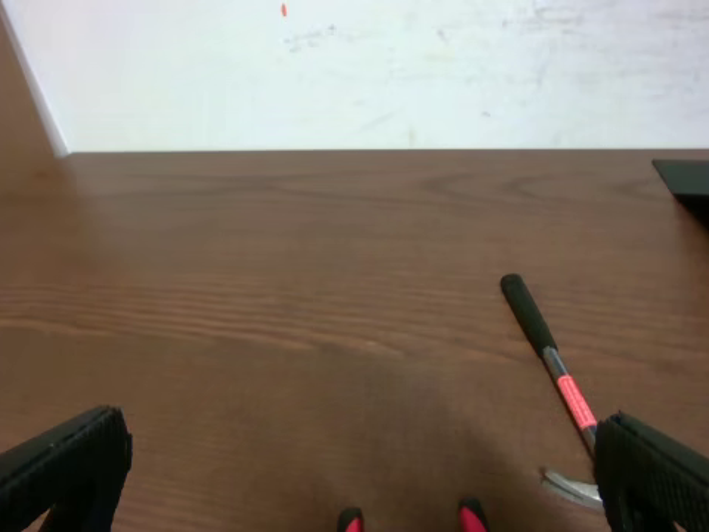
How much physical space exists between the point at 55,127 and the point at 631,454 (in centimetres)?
79.1

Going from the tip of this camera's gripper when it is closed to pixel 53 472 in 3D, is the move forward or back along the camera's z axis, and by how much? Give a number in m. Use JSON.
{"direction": "back", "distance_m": 0.021}

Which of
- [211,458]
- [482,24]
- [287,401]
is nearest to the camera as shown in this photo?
[211,458]

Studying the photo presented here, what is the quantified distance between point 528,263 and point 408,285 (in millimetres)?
103

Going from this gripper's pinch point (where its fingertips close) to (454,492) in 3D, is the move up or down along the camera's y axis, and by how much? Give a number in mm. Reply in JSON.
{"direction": "down", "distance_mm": 84}

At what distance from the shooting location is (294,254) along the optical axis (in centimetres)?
43.6

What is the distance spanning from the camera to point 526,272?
38.6cm

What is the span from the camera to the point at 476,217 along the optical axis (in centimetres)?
46.0

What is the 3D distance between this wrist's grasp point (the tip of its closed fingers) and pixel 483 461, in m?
0.192

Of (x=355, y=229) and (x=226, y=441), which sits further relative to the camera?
(x=355, y=229)

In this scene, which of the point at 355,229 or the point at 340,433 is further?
the point at 355,229

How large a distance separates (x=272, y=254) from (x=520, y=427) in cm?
25.9

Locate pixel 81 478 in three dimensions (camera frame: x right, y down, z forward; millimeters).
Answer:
(-46, 36, 81)

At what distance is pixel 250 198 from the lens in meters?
0.533

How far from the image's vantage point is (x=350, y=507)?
0.805 feet

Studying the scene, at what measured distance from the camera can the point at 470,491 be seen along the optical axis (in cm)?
24.7

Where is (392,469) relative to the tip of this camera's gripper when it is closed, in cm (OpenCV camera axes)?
(2.0, 7.7, 16.6)

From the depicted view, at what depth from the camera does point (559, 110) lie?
20.87 inches

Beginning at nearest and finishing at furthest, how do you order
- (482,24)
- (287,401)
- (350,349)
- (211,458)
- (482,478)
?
(482,478) → (211,458) → (287,401) → (350,349) → (482,24)

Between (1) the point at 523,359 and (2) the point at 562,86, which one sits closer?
(1) the point at 523,359

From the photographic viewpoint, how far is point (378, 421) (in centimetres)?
28.6

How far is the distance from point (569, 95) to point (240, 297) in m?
0.412

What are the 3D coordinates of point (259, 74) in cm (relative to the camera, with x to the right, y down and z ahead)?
(-11.4, -23.0, 57.7)

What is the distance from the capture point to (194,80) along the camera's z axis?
1.960 ft

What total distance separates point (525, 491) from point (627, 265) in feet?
0.735

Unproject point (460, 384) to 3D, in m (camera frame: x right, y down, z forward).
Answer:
(0.067, 0.075, 0.303)

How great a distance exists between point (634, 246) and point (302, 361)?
11.65 inches
